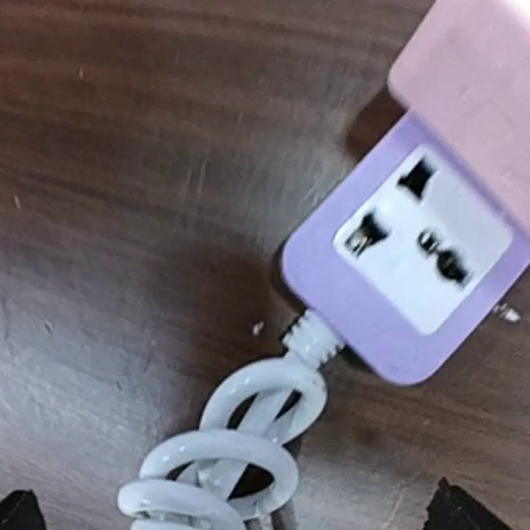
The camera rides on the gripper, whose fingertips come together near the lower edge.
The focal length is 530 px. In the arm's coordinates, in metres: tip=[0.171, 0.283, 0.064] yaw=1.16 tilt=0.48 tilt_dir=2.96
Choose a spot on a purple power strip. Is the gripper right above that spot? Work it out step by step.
Purple power strip: pixel (405, 355)
Spot straight below the gripper: (251, 467)
Gap right in the picture ≈ 0.038 m
Gap up in the picture ≈ 0.028 m
Picture right, in the arm's axes = (cos(yaw), sin(yaw)) = (cos(1.16), sin(1.16)) = (0.399, 0.917)
Picture up, in the arm's axes = (-sin(yaw), cos(yaw)) = (-0.917, 0.399)
Move = gap right · picture right + gap up · picture up = 0.038 · (0.399, 0.917) + 0.028 · (-0.917, 0.399) = (-0.011, 0.046) m
Target = tip + move = (0.171, 0.283) + (-0.011, 0.046) = (0.160, 0.329) m
Length of the move = √((-0.011)² + 0.046²) = 0.047 m
Lined up (within 0.02 m)? 0.047 ≥ 0.02, so no
